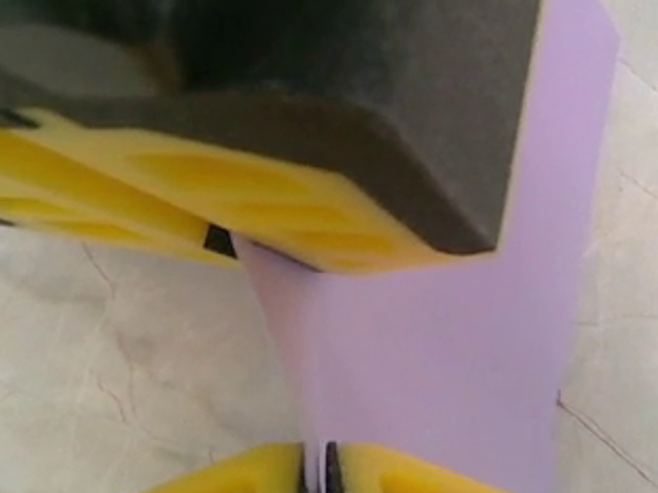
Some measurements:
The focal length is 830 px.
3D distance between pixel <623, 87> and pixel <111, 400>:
12.9 cm
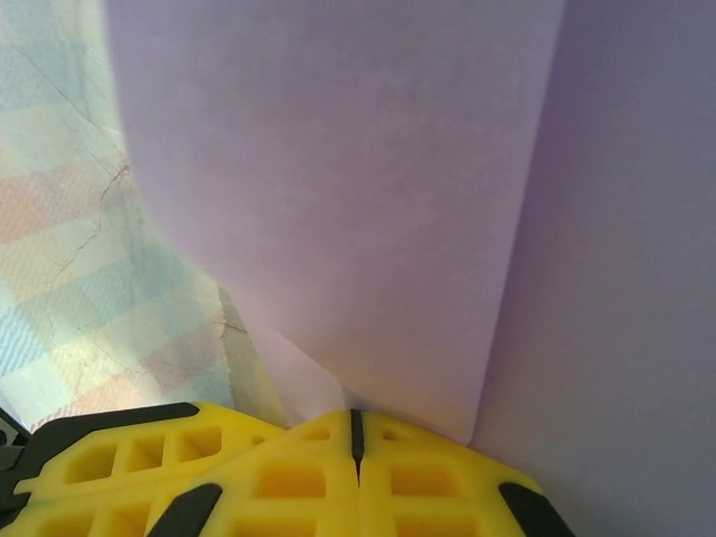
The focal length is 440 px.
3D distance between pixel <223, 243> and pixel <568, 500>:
7.8 cm
